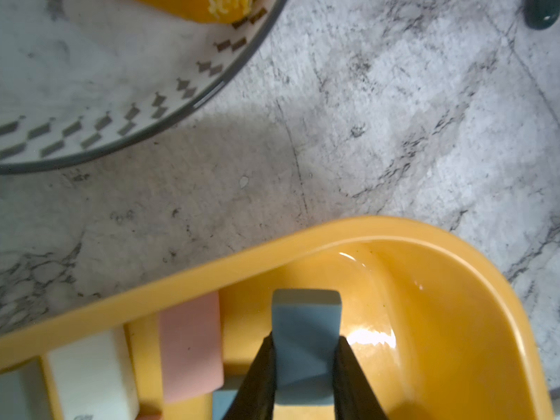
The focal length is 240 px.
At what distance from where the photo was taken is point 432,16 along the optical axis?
0.365 feet

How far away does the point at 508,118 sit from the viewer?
115 millimetres

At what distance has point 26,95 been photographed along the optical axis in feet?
0.338

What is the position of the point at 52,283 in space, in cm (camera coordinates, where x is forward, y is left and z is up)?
(11.3, 10.0, -3.1)

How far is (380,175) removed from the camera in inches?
4.49

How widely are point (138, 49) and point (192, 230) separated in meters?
0.075

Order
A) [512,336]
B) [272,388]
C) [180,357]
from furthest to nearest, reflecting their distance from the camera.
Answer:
1. [180,357]
2. [272,388]
3. [512,336]

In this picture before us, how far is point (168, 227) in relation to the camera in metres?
0.113

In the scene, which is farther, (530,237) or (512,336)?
(530,237)

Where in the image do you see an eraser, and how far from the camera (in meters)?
[304, 312], 0.078 meters

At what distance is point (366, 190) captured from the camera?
114 millimetres

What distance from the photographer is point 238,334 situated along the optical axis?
4.53 inches

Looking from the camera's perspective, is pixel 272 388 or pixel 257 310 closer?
pixel 272 388

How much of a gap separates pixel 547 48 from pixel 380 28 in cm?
9.4

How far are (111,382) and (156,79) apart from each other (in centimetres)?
12.0

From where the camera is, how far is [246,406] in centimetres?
6.2

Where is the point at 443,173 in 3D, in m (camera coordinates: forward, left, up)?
(0.115, -0.085, 0.018)

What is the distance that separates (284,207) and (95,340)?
0.302 ft
